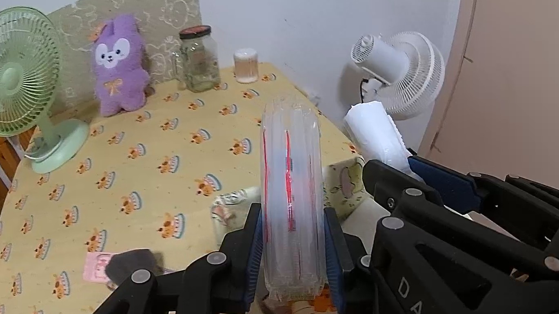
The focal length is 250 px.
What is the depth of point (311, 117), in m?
0.134
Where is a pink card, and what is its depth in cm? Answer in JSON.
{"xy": [98, 266], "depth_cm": 20.4}
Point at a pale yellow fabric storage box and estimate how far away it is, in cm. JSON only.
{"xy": [230, 208], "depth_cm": 19.1}
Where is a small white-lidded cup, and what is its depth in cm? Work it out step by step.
Pixel: (245, 66)
Endpoints: (244, 48), (246, 83)
Apparent size = √((246 − 244)² + (83 − 48)²) = 35 px
True size ≈ 8.0 cm
Depth = focal length × true size ÷ apparent size = 250 × 8.0 ÷ 35 = 57.1 cm
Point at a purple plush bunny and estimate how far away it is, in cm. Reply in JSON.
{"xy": [118, 70], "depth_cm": 42.2}
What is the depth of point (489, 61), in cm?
74.5
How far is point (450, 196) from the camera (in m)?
0.107
